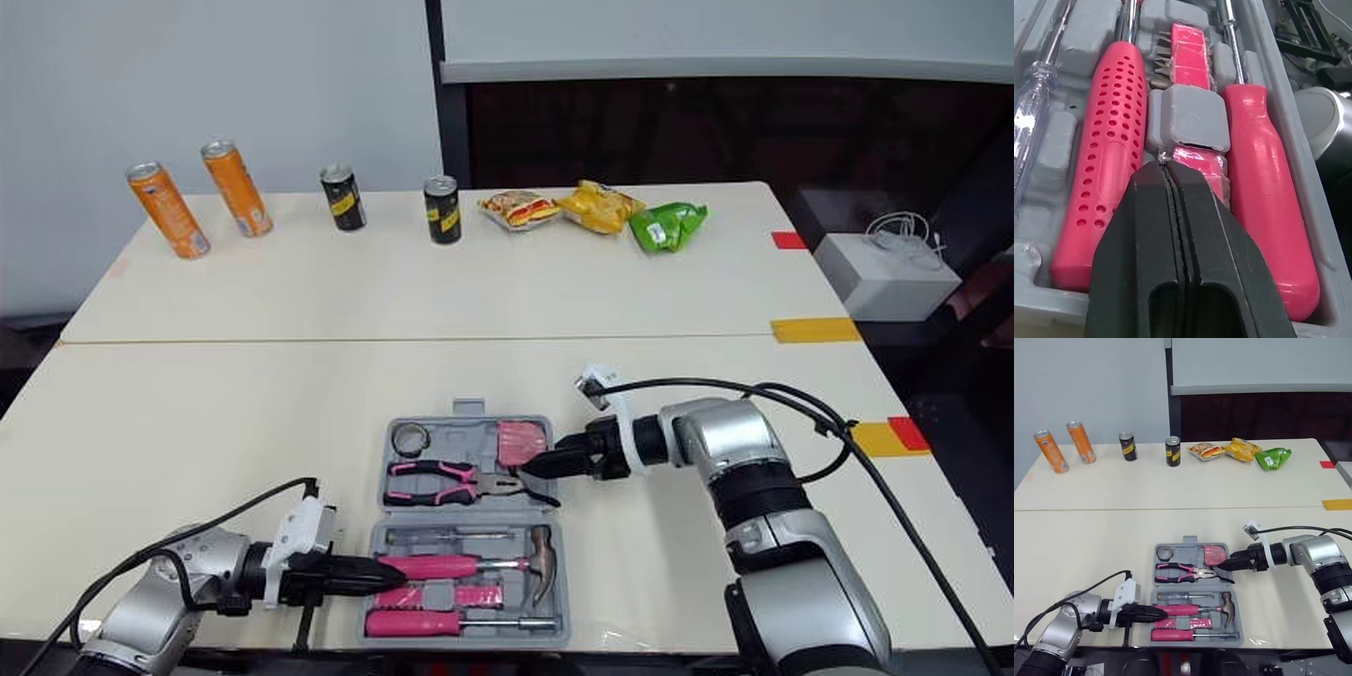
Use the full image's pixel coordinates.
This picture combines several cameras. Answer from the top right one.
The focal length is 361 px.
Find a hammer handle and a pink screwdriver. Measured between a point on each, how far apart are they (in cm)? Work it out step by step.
Hammer handle: pixel (1107, 145), depth ≈ 10.9 cm
Pink screwdriver: pixel (1265, 172), depth ≈ 11.6 cm
Difference in the image plane ≈ 5.1 cm
Depth difference = 11.6 - 10.9 = 0.7 cm
Distance = √(difference in the image plane² + depth difference²) = √(5.1² + 0.7²) = 5.1 cm
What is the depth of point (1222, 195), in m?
0.113
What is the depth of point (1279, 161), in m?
0.120
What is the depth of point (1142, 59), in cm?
14.6
